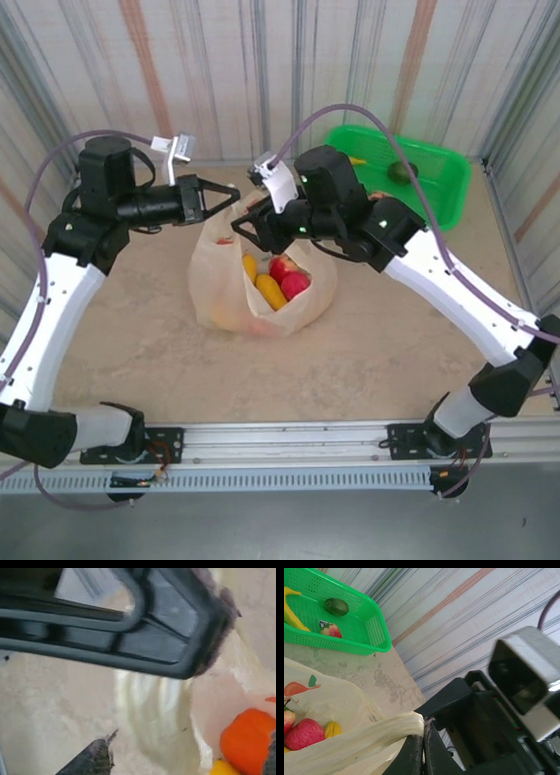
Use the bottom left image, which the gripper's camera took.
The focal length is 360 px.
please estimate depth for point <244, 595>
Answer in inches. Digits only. 22.1
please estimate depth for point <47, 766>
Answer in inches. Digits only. 21.0
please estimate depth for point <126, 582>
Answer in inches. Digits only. 2.5
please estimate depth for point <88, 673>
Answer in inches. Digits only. 23.3
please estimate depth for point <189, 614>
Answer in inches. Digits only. 2.4
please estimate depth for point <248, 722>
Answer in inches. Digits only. 15.7
